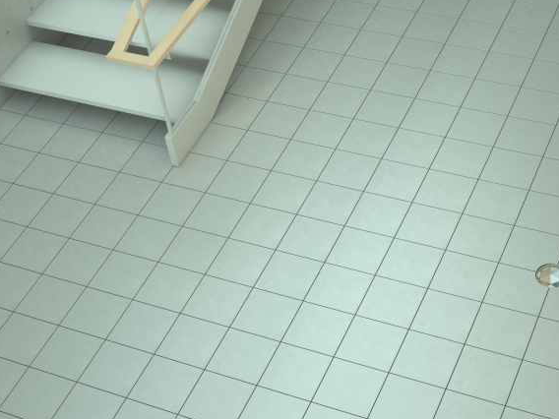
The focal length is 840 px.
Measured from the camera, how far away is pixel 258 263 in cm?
519

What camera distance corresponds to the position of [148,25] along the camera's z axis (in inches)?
212

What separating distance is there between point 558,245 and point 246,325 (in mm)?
1894

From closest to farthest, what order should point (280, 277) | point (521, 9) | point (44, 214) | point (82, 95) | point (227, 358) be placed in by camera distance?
point (227, 358) → point (280, 277) → point (44, 214) → point (82, 95) → point (521, 9)

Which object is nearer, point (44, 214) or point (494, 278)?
point (494, 278)

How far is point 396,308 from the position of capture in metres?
4.81

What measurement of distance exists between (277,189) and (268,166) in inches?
9.1

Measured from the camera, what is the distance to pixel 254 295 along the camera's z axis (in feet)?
16.4

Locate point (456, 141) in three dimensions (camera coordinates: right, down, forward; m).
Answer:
(1.15, -0.42, 5.82)

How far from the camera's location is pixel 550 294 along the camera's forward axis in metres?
4.77

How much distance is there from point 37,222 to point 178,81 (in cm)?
127

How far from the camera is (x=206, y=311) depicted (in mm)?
4944

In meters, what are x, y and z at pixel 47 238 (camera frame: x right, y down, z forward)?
(-1.47, 0.19, 5.54)

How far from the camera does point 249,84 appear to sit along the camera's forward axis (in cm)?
651

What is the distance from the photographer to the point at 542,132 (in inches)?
228

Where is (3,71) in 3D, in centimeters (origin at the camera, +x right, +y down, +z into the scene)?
(-196, -92, 661)

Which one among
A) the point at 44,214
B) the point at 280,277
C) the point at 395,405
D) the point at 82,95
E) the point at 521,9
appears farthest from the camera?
the point at 521,9

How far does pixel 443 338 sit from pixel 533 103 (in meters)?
2.11

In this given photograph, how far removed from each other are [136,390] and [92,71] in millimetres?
2753

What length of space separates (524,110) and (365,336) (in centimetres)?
217

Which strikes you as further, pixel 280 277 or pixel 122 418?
pixel 280 277

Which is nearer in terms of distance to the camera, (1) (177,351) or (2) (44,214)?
(1) (177,351)

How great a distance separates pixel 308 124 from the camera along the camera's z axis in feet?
20.0
